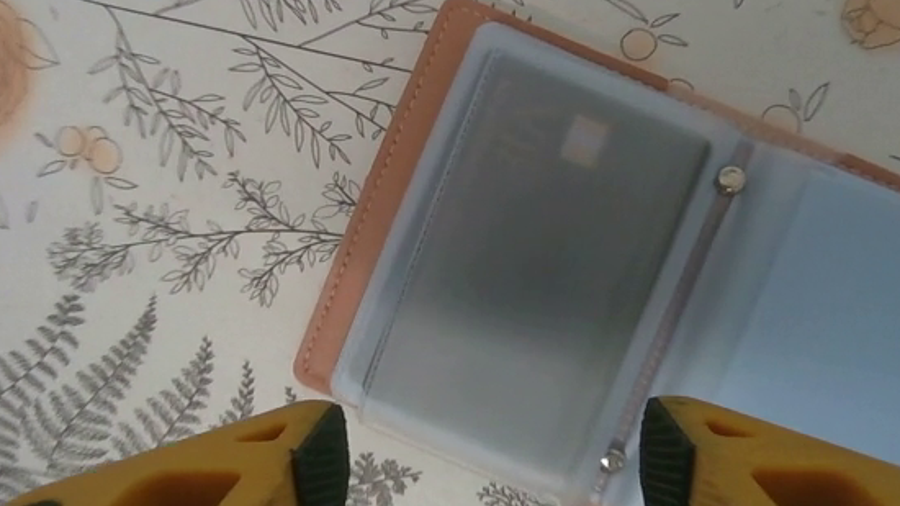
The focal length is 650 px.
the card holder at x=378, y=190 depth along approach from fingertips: 3 in.
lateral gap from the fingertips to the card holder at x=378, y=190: 1 in to the left.
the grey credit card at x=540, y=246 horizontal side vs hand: Right.
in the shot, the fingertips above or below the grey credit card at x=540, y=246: Below.
